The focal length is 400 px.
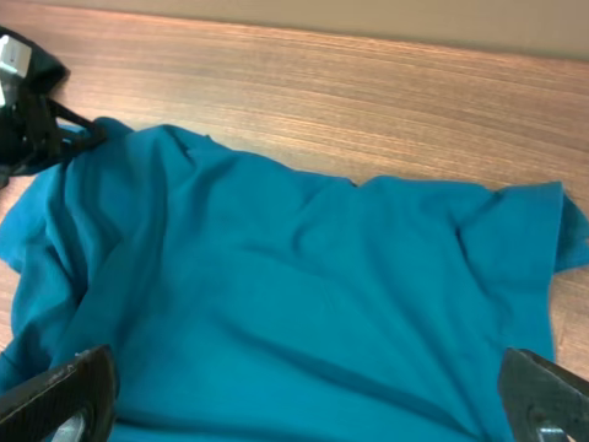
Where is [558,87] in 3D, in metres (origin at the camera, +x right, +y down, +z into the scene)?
(0.293, -0.147, 0.420)

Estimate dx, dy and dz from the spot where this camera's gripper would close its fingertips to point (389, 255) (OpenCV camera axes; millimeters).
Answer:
(87, -1, 285)

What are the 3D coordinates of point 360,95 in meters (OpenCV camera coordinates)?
(0.081, -0.154, 0.481)

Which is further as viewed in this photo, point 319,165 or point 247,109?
point 247,109

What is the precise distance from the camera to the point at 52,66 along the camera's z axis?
610 mm

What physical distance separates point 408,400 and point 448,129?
0.286m

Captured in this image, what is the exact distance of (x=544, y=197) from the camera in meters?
0.345

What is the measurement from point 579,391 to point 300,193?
0.363 metres

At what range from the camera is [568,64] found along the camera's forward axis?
42.7cm

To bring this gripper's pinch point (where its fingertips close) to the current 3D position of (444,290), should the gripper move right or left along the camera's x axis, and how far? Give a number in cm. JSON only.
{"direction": "right", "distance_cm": 13.5}

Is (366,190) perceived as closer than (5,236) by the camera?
Yes

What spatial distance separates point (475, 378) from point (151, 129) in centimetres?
42.3

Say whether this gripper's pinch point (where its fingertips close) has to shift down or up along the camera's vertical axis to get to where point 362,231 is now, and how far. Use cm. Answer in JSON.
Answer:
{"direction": "up", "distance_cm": 2.5}

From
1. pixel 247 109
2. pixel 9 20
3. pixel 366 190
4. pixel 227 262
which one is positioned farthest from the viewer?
pixel 9 20

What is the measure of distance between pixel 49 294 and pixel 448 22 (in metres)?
0.549

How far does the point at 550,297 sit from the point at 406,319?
0.439 feet

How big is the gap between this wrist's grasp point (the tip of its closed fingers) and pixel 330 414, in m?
0.298

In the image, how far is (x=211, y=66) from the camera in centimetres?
55.9

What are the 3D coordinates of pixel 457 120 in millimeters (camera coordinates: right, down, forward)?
(183, -113, 437)

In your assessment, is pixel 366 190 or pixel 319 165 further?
pixel 319 165

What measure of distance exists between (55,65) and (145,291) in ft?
1.331

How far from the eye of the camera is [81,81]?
615 millimetres

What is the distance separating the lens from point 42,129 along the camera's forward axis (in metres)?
0.400

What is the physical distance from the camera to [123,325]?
0.433 m

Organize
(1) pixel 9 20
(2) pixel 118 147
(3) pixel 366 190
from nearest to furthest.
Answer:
1. (3) pixel 366 190
2. (2) pixel 118 147
3. (1) pixel 9 20

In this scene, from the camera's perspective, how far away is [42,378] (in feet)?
0.246

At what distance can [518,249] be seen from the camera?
0.343 m
